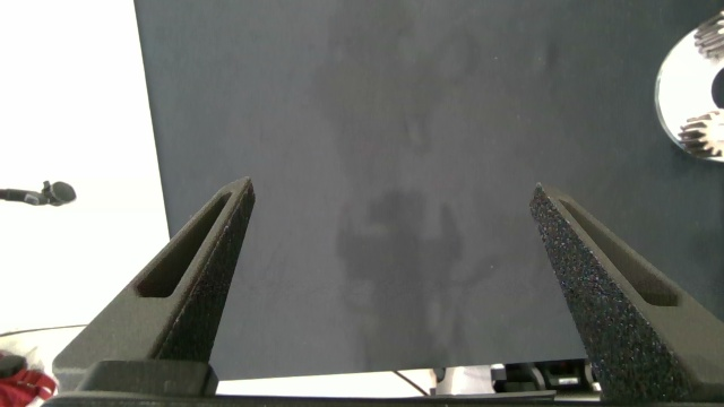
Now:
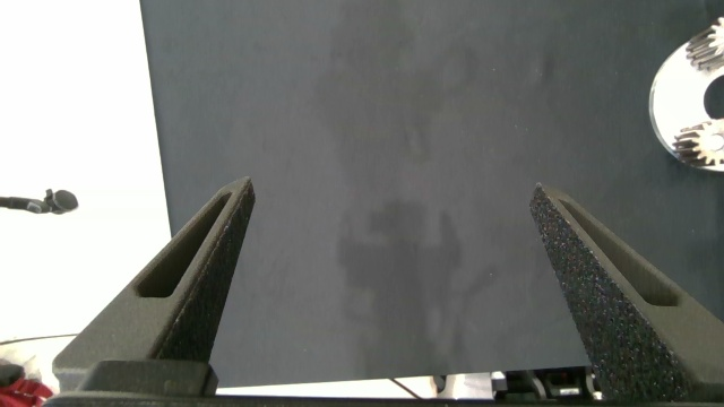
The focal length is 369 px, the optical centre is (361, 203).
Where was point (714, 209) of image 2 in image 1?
[718, 201]
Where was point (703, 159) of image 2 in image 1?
[709, 150]
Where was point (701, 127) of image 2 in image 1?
[709, 117]
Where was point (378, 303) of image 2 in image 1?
[378, 296]
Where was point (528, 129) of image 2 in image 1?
[531, 119]
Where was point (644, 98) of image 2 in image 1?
[649, 87]
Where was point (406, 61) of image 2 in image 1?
[406, 49]
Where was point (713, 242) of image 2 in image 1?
[716, 234]
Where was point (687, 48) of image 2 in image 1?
[695, 35]
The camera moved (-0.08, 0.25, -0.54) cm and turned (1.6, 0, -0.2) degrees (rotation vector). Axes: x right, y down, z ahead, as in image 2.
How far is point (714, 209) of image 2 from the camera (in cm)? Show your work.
Same point in image 1: (718, 201)
Lens distortion: small
With the camera's turn undone = (718, 201) rotated by (-1.6, 0, 0.2) degrees = (718, 213)
Shift in x = 718 - 714 = 4 px, too small to triangulate
Depth by eye: about 37.2 cm
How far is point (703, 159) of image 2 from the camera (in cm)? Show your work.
Same point in image 1: (709, 150)
Lens distortion: small
With the camera's turn undone = (709, 150) rotated by (-1.6, 0, 0.2) degrees = (708, 162)
Shift in x = 708 - 703 = 5 px, too small to triangulate
Depth by eye: about 35.3 cm
